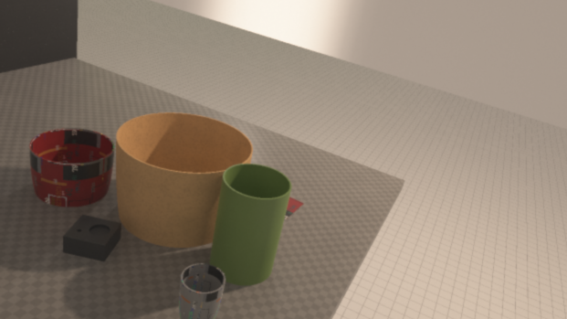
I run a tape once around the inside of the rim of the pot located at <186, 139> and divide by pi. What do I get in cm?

24 cm.

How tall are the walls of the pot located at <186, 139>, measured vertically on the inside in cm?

16 cm.

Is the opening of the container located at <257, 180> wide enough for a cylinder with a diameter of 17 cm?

No.

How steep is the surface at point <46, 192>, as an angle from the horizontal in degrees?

83 degrees.

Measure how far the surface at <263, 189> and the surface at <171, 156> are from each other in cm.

27 cm.

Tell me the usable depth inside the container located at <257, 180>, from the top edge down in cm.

16 cm.

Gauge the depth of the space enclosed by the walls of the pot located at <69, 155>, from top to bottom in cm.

9 cm.

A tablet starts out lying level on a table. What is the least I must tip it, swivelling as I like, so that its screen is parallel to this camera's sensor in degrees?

64 degrees.

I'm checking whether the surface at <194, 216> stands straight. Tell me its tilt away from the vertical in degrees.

5 degrees.

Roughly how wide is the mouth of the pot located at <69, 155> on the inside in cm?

14 cm.

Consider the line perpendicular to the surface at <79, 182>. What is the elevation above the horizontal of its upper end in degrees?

2 degrees.

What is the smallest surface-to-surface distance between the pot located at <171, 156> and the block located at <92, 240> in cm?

2 cm.

